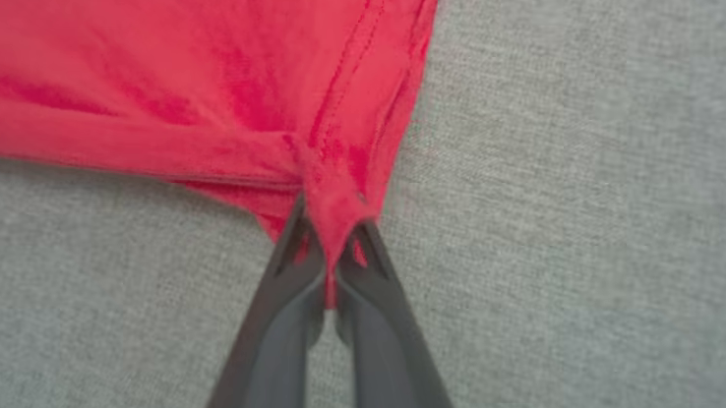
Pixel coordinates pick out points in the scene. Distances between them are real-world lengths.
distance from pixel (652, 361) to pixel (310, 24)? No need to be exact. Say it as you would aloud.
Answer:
Thirteen centimetres
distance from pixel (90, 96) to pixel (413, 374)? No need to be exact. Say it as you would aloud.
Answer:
Thirteen centimetres
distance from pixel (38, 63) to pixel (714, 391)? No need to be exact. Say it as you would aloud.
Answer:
Twenty-one centimetres
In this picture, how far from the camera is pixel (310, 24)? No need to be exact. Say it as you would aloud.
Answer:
Fourteen centimetres
